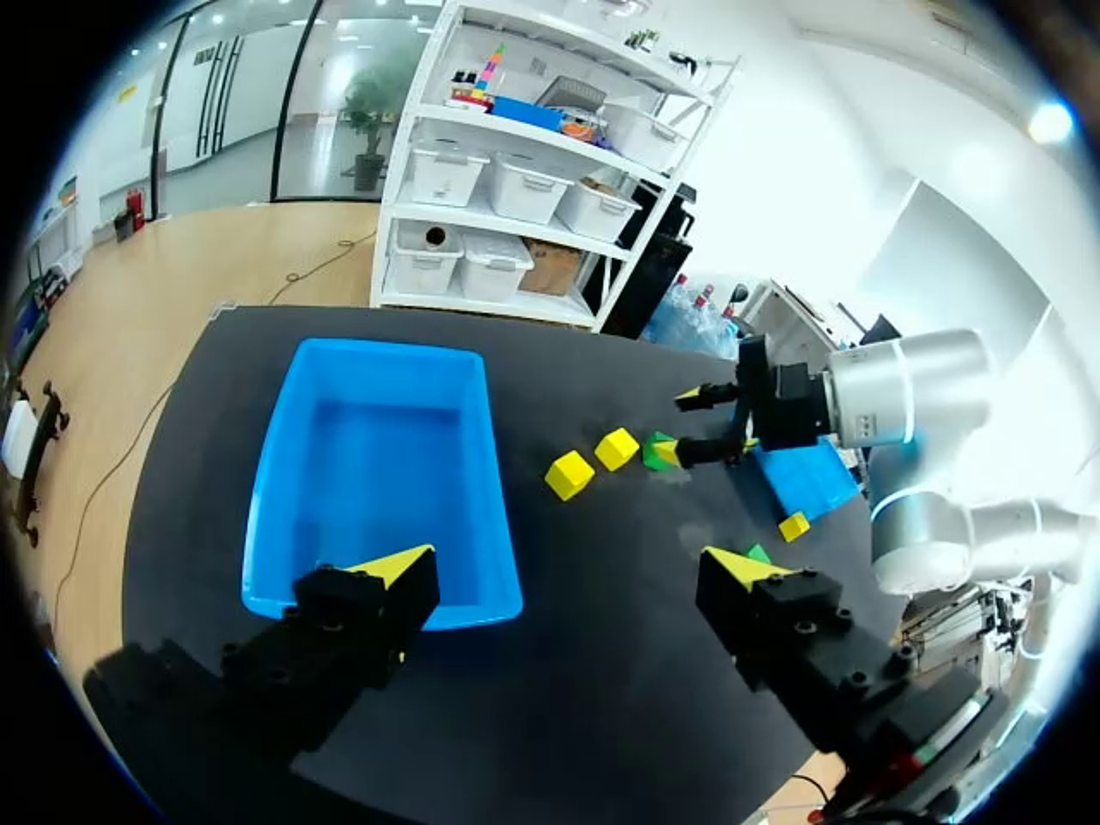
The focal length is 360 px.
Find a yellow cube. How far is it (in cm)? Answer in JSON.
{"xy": [571, 473], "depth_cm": 32.9}
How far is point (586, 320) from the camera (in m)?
1.851
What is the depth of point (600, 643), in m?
0.255
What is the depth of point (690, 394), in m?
0.447
